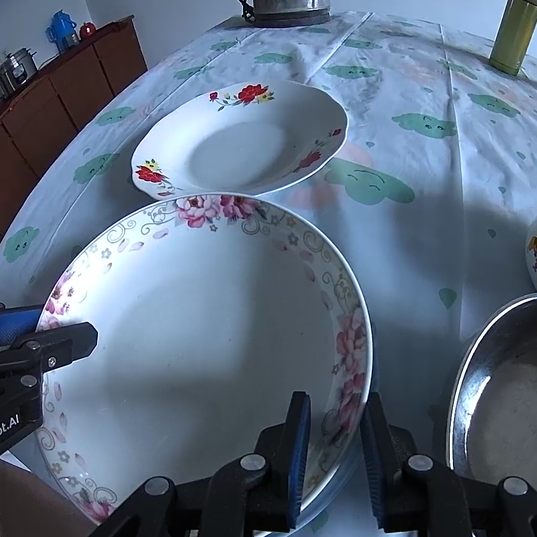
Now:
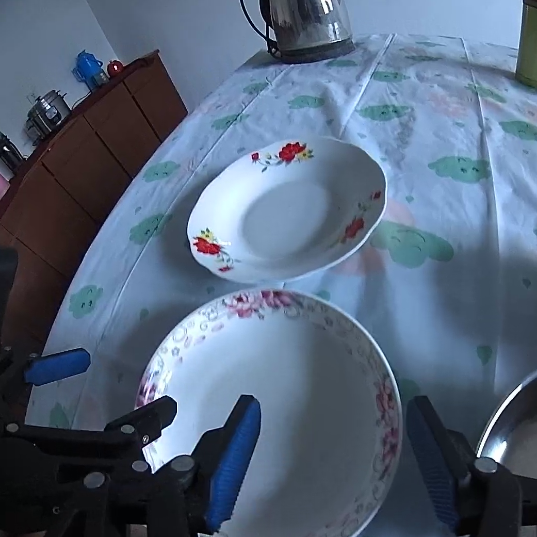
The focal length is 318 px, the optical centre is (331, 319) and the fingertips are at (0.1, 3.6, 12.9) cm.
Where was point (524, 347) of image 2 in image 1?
[491, 293]
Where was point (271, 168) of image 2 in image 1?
[227, 108]
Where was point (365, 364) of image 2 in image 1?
[330, 294]
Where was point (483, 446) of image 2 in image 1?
[460, 386]
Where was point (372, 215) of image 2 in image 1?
[329, 148]
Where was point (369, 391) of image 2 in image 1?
[330, 326]
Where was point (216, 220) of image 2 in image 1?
[164, 152]
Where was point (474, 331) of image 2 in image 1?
[437, 272]
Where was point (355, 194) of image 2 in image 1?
[313, 133]
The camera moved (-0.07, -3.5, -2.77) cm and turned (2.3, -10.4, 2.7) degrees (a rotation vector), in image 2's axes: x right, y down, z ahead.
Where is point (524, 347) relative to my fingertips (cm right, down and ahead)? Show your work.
In image 1: (491, 293)
Lens distortion: too large to triangulate
Estimated depth: about 19.8 cm
Right of the camera: about 13.9 cm
Down from the camera: about 2.0 cm
From the fingertips = (right, down, depth) - fingertips = (13.9, 2.0, 19.8) - (0.1, 3.6, 12.9) = (13.8, -1.6, 6.9) cm
If I closed now, would that point be between the fingertips? no
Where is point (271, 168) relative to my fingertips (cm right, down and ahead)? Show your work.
In image 1: (227, 108)
Lens distortion: too large to triangulate
Estimated depth: about 29.7 cm
Right of the camera: about -6.2 cm
Down from the camera: about -15.6 cm
From the fingertips = (right, down, depth) - fingertips = (-6.2, -15.6, 29.7) - (0.1, 3.6, 12.9) = (-6.3, -19.2, 16.8) cm
If I closed now, would that point be between the fingertips? no
